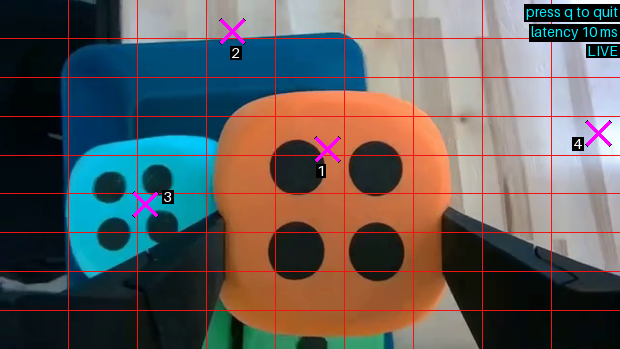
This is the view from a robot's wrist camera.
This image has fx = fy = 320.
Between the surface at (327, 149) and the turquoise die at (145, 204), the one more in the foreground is the surface at (327, 149).
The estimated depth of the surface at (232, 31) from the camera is 267 millimeters.
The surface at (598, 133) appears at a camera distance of 279 millimeters.
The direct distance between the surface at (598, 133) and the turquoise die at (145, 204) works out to 367 millimeters.
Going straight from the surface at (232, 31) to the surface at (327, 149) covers 215 millimeters.
